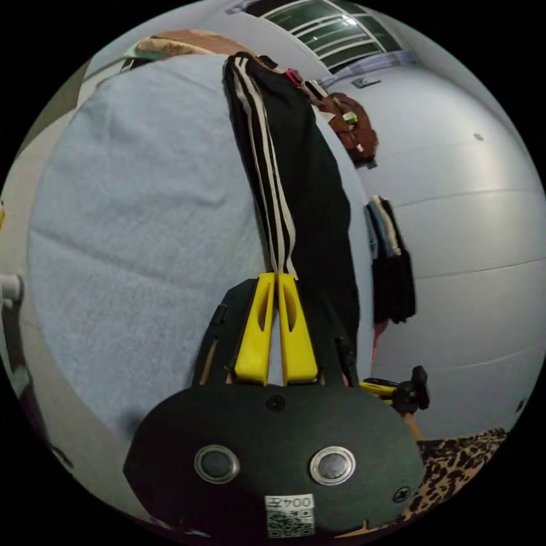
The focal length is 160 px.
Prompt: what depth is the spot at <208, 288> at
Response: 13.1 cm, roughly.

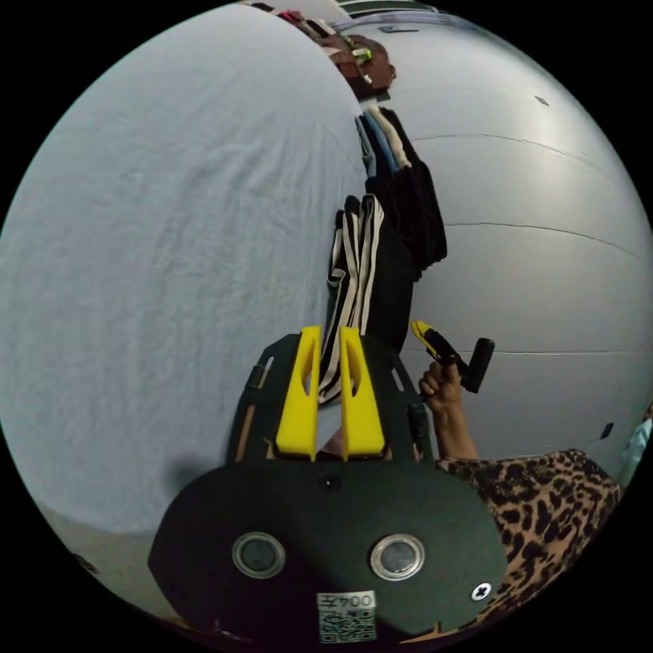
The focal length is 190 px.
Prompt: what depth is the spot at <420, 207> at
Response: 41.5 cm, roughly.

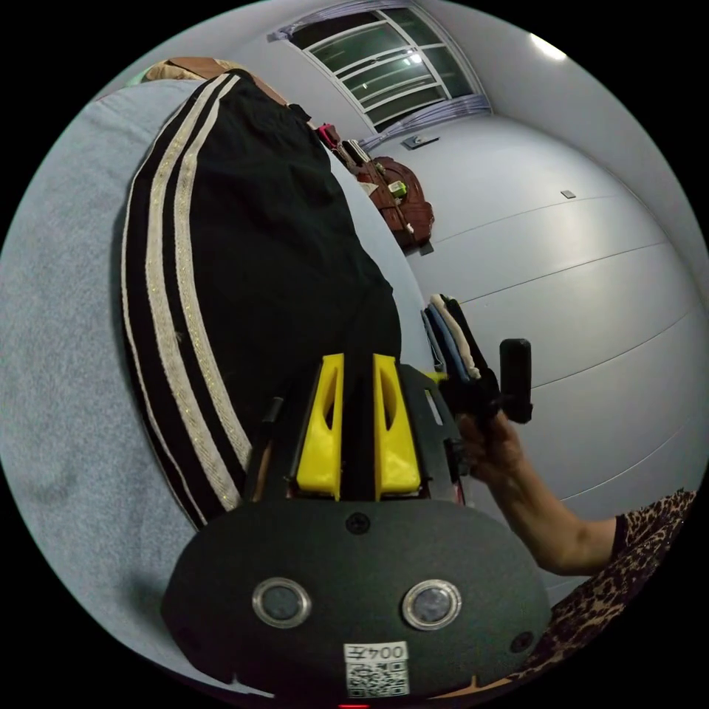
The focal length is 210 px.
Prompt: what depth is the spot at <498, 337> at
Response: 94.2 cm, roughly.

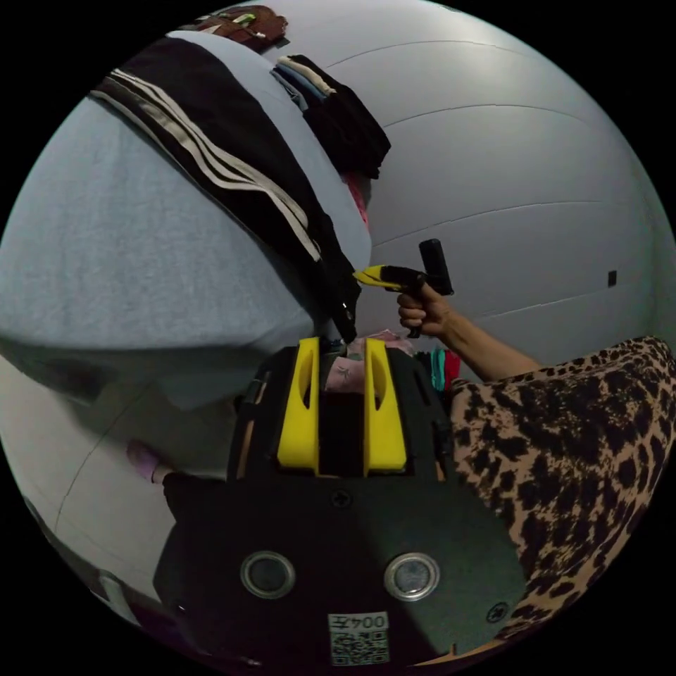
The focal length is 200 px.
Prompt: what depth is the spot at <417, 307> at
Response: 33.3 cm, roughly.

